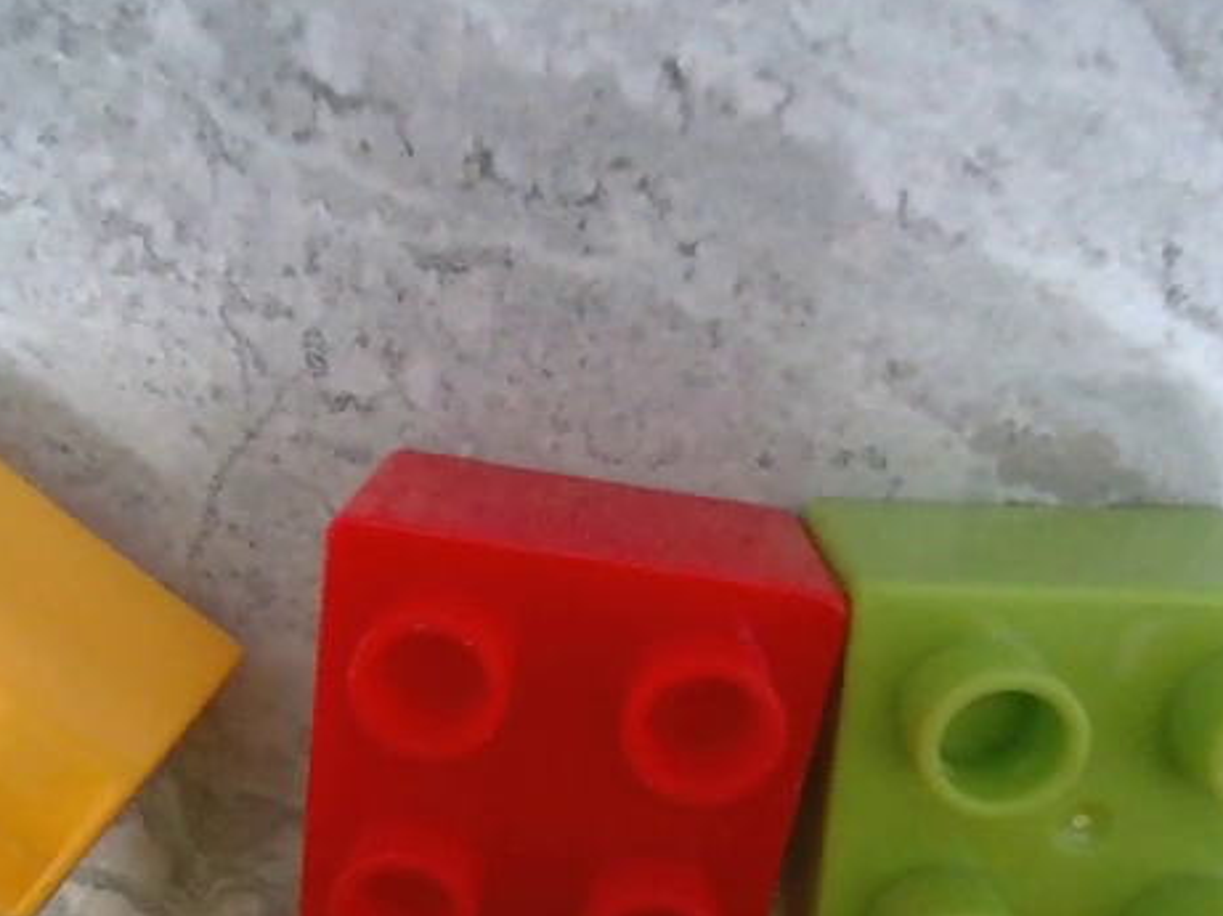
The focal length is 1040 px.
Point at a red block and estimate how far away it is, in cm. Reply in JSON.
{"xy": [574, 670], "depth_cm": 6.4}
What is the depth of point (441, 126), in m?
0.071
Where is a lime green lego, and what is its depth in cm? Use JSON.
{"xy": [1104, 747], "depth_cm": 6.3}
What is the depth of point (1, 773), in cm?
6.9
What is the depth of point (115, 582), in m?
0.077
